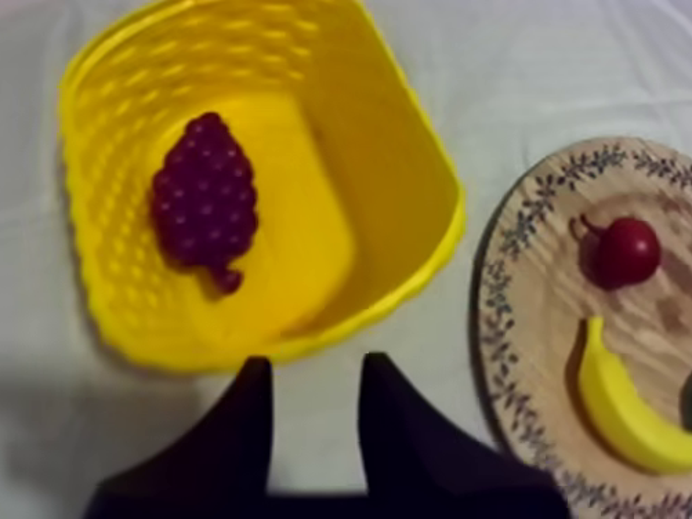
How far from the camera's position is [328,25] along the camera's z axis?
1.093 feet

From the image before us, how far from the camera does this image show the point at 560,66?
44.5 centimetres

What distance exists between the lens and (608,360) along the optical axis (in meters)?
0.33

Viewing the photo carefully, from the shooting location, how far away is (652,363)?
1.180 ft

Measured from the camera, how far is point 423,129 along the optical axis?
0.908 feet

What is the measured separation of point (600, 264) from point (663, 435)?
0.13 metres

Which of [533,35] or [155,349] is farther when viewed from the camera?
[533,35]

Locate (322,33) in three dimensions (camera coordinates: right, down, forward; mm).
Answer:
(-14, -154, 342)

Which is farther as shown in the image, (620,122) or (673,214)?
(620,122)

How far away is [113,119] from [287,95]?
0.444ft

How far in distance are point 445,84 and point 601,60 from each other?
178mm

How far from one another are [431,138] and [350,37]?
10.0 cm

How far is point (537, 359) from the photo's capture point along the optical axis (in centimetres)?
35.0

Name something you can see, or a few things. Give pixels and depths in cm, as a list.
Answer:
- banana (630, 412): 31.0 cm
- small red fruit (626, 251): 34.2 cm
- yellow basket (408, 173): 30.4 cm
- round wooden board (684, 297): 37.9 cm

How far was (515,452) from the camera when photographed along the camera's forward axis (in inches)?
12.66

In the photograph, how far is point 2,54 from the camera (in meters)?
0.41

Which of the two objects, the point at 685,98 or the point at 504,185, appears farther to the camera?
the point at 685,98

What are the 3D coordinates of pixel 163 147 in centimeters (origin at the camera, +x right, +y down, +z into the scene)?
(-13.7, -8.6, 38.1)
